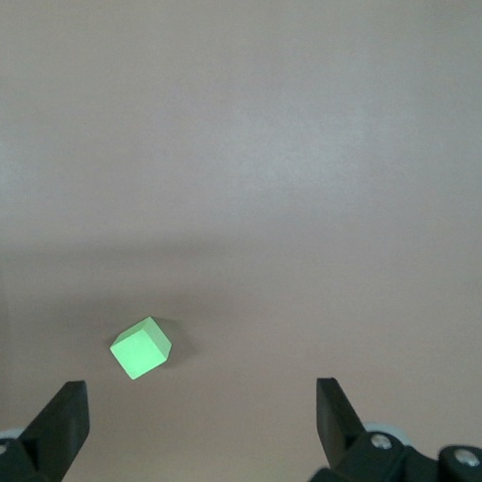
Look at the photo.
### After going 19 centimetres forward, am I still short of the green block? Return a boolean.
True

### Should the TCP slide left or right to align with the green block?
left

